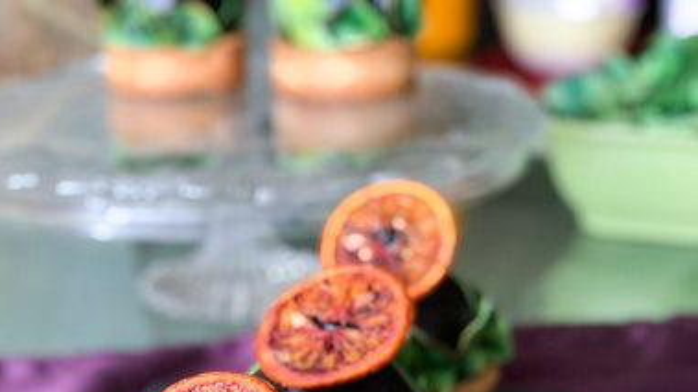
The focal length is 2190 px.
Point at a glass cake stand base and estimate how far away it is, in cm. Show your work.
Location: (227, 275)
Edge pixels: (140, 299), (314, 251)
Size in the image = √((314 - 140)² + (299 - 251)²) = 180 px
Physical size ≈ 9.9 cm
Depth = focal length × physical size / size in the image = 2190 × 9.9 / 180 = 120.5 cm
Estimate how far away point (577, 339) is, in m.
1.02
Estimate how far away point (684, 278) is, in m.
1.21
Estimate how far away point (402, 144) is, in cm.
103.7
